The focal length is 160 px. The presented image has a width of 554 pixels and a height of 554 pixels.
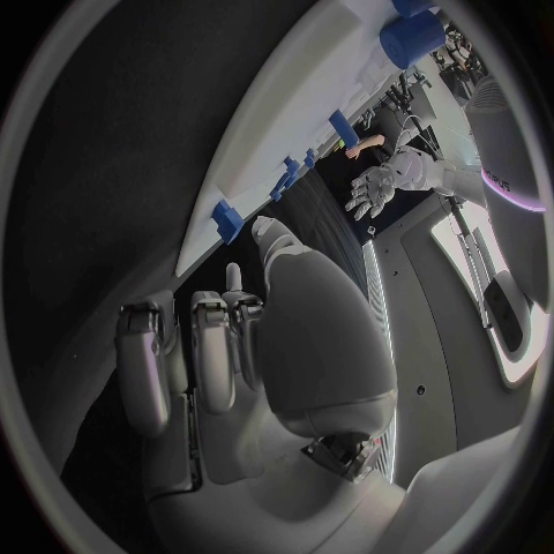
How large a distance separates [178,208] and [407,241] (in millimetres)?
3187

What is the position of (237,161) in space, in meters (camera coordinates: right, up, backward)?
(-0.020, 0.051, -0.076)

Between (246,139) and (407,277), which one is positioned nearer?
(246,139)

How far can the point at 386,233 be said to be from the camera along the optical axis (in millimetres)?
2760

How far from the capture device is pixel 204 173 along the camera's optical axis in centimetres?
8.7

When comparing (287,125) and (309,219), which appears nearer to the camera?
(287,125)

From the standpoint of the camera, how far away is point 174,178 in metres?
0.066

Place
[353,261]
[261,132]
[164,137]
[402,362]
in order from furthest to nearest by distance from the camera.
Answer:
[353,261], [402,362], [261,132], [164,137]

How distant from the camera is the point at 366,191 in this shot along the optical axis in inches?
15.84

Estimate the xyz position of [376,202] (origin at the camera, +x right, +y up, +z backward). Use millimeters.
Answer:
(313, 178, -387)

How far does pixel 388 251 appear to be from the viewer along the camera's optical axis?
2418 millimetres

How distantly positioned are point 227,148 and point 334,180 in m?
3.068

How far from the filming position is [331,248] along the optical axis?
5.021 feet

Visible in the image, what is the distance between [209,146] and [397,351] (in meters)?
1.971

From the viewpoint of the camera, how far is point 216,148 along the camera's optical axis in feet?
0.251

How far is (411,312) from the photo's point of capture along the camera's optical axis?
55.16 inches

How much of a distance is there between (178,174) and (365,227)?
140.96 inches

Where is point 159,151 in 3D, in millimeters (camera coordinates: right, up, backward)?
(-46, 41, -46)

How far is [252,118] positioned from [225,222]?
7.0cm

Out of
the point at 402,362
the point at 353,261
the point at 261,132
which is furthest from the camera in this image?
the point at 353,261

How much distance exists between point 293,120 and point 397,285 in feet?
8.183

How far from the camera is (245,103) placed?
2.30 inches

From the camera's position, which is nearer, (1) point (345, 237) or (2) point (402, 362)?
(2) point (402, 362)
